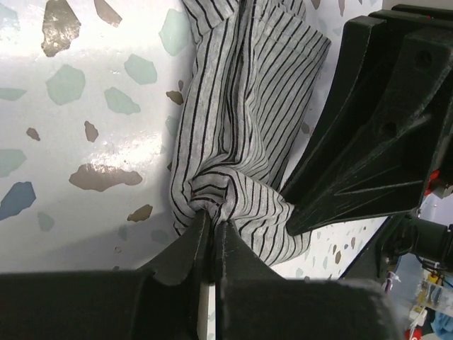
Which way must you shift to be aligned with the fabric seen at <260, 58>: left or right? Reply in plain English. Right, that's it.
How much approach distance remains between the fingertips and the fabric seen at <260, 58>? Roughly is fine. Reply in plain English. Approximately 7 cm.
